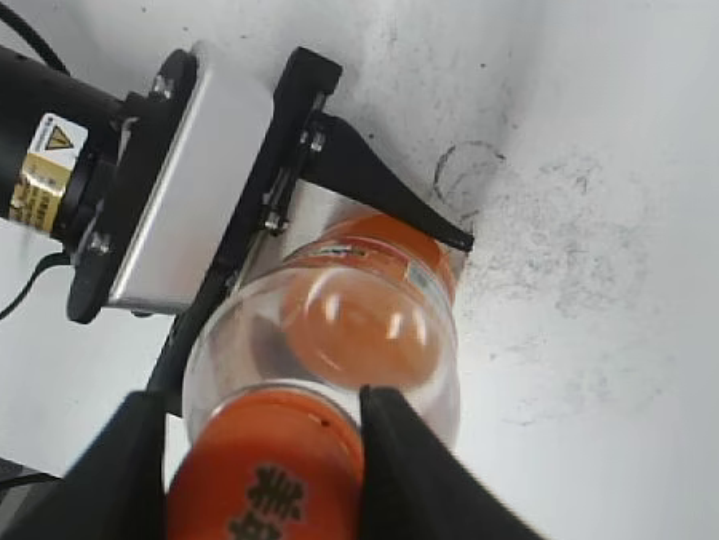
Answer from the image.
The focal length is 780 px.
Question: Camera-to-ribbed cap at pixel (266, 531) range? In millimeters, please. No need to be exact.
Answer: 106

